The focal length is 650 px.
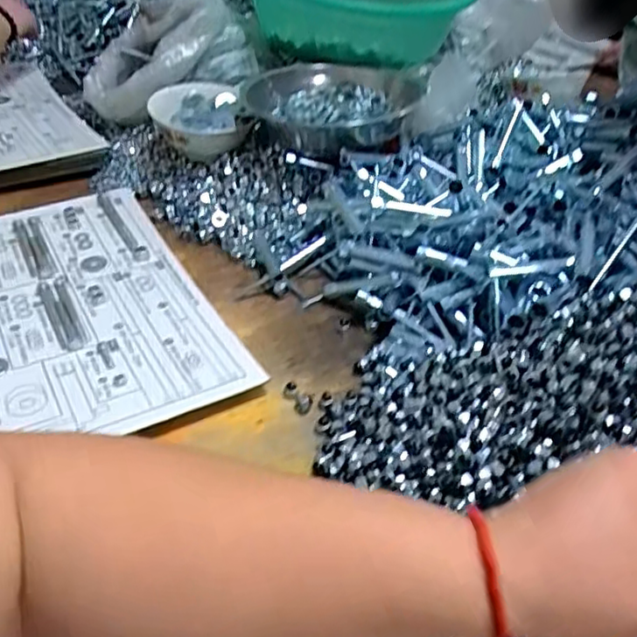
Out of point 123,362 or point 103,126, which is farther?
point 103,126

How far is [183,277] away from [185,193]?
15.2 cm

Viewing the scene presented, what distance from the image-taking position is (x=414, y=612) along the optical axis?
260 mm

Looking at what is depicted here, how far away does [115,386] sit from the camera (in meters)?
0.556

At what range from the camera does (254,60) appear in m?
0.913

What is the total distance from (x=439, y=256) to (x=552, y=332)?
0.136m

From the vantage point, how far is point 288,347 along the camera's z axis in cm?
61.2

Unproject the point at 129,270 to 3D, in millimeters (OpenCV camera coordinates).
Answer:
(-203, -51, 696)

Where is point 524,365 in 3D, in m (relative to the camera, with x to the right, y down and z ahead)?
(0.158, 0.036, 0.497)

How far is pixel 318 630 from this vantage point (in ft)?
0.876

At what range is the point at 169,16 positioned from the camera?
963 millimetres

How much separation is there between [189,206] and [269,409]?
1.078 feet

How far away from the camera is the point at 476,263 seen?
1.989 ft

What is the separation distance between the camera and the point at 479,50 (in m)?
1.041

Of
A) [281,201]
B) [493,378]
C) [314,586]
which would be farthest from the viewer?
[281,201]

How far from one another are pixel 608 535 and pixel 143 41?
98.7 cm

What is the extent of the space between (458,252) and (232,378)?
0.789ft

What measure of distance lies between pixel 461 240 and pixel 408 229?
0.056 m

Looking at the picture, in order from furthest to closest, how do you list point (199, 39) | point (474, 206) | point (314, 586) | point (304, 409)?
point (199, 39) > point (474, 206) > point (304, 409) > point (314, 586)

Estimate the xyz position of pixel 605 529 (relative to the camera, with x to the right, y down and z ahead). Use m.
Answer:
(0.112, 0.083, 0.254)

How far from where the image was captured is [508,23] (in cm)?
107.5

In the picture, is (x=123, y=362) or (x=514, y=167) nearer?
(x=123, y=362)

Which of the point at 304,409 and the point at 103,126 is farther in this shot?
the point at 103,126
